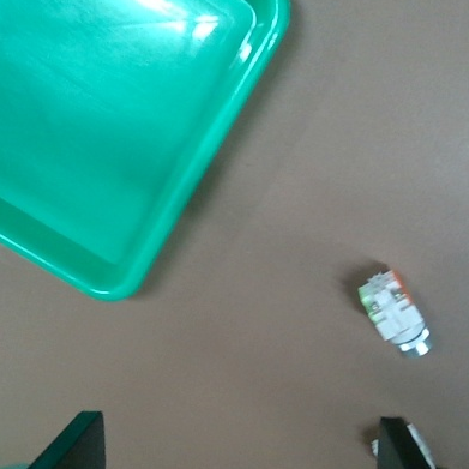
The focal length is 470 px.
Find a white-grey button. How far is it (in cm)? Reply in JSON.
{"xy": [394, 310], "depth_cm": 32.2}
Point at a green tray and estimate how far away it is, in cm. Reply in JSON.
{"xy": [65, 120], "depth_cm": 32.8}
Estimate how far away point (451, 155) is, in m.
0.319
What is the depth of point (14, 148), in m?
0.338
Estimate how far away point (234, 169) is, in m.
0.333
